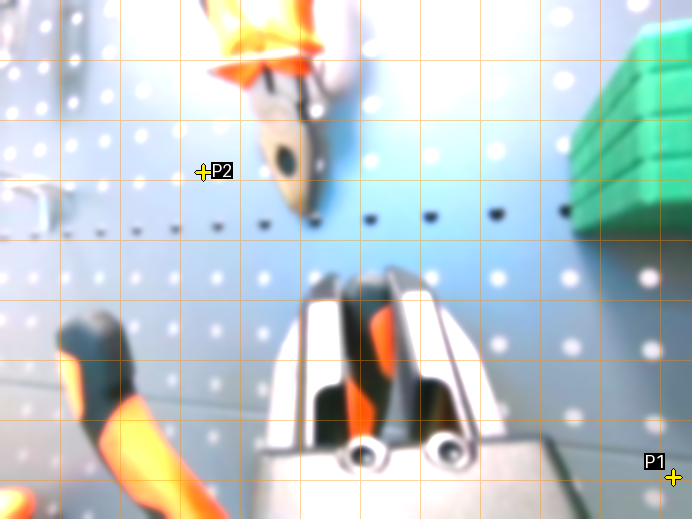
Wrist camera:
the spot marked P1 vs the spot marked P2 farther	The spot marked P2.
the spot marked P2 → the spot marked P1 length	28.4 centimetres.
